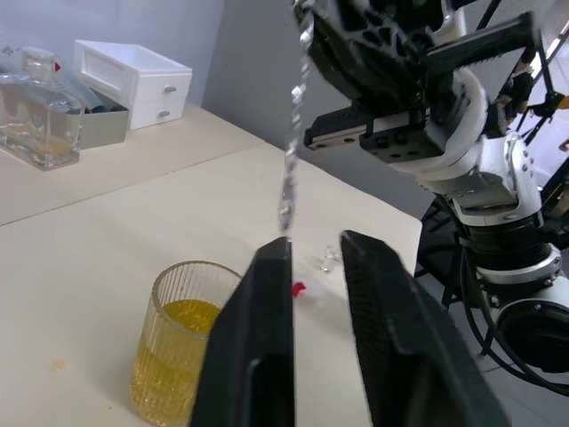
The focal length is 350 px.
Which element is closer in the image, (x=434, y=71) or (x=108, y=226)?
(x=434, y=71)

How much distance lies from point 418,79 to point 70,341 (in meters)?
0.289

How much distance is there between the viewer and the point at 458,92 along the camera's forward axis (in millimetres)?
171

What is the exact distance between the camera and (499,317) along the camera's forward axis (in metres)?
0.282

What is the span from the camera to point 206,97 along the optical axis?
3.268ft

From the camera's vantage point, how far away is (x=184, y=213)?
0.452 meters

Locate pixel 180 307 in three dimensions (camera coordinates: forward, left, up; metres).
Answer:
(0.248, 0.074, -0.066)

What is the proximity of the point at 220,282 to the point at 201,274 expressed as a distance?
0.050ft

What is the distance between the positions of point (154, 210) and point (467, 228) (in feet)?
1.135

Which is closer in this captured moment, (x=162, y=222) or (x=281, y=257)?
(x=281, y=257)

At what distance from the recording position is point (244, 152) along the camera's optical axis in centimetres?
70.6

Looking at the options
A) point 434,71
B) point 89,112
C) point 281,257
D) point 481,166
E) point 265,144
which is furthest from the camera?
point 265,144

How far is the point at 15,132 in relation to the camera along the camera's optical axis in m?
0.409

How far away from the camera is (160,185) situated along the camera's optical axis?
0.487 meters

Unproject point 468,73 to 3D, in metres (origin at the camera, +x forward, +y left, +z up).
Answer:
(0.185, -0.097, 0.075)

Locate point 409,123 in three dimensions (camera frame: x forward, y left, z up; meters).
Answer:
(0.165, -0.058, 0.043)

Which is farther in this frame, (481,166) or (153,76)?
(153,76)

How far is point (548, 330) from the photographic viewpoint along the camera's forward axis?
256mm

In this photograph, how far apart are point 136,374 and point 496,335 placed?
27.5 cm

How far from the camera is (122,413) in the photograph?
0.235 metres

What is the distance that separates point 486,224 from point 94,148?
0.503 meters

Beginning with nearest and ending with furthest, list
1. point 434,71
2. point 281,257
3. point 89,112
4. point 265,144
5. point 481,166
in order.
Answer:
point 281,257, point 434,71, point 481,166, point 89,112, point 265,144

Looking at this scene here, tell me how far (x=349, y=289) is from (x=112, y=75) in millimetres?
616
